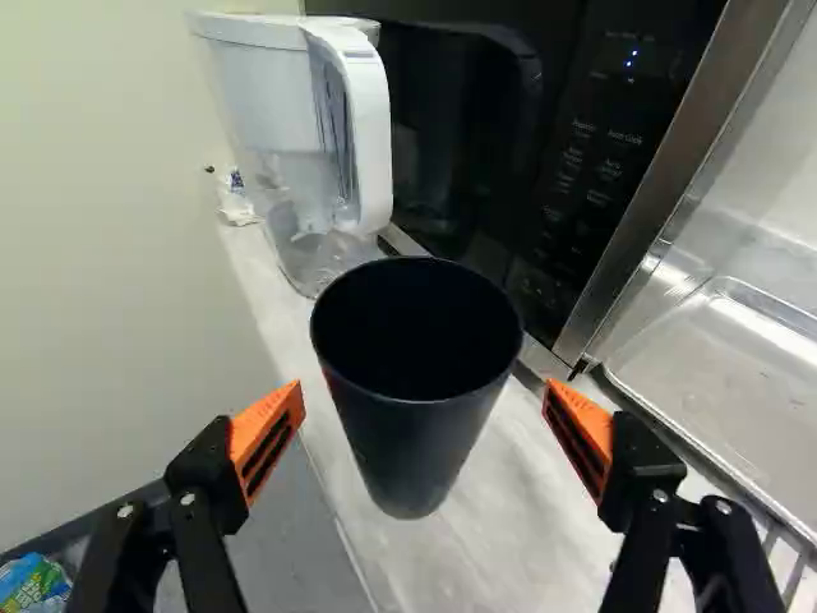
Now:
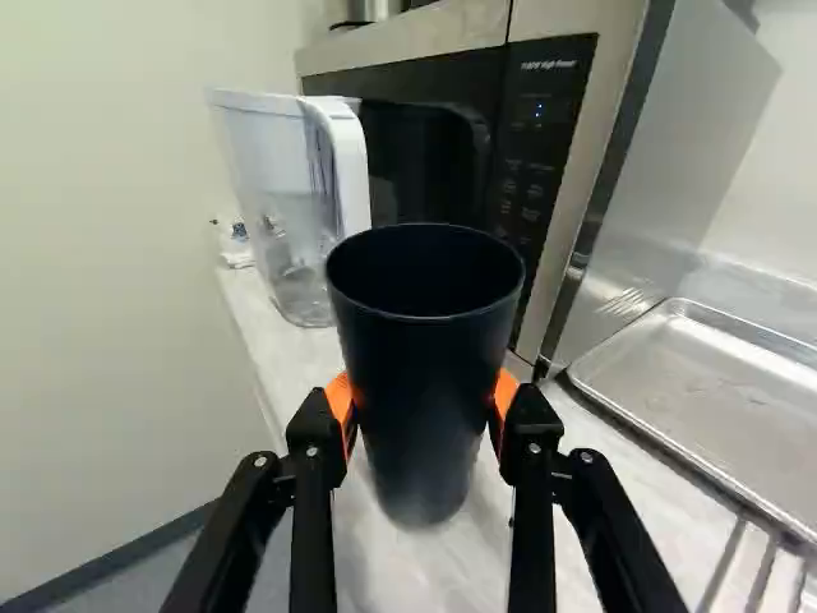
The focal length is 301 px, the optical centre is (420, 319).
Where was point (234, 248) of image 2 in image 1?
[234, 203]
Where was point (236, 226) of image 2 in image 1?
[235, 175]
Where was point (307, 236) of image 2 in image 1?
[314, 203]
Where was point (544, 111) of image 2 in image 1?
[640, 61]
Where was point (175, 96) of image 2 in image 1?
[151, 12]
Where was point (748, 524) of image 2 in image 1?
[778, 539]
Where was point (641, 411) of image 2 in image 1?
[675, 410]
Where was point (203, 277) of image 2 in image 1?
[203, 231]
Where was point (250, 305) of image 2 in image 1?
[256, 273]
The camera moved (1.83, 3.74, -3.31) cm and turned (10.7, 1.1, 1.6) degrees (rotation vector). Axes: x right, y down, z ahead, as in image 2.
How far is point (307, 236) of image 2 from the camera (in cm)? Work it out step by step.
In image 1: (314, 203)
Lens distortion: small
With the camera's turn undone = (314, 203) rotated by (-10.7, -1.1, -1.6) degrees = (311, 266)
Parallax in y = 266 - 236 = 30 px
Pixels from centre = 266 - 319 = -53 px
Depth = (focal length * move down - pixels from centre * move ahead) / parallax = (301 * 3.74 - (-53) * (-3.31)) / 30 = (1125.74 - 175.43) / 30 = 950.31 / 30 = 31.7 cm
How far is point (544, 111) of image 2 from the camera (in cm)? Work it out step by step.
In image 1: (640, 61)
Lens distortion: too large to triangulate
Depth: about 19.3 cm
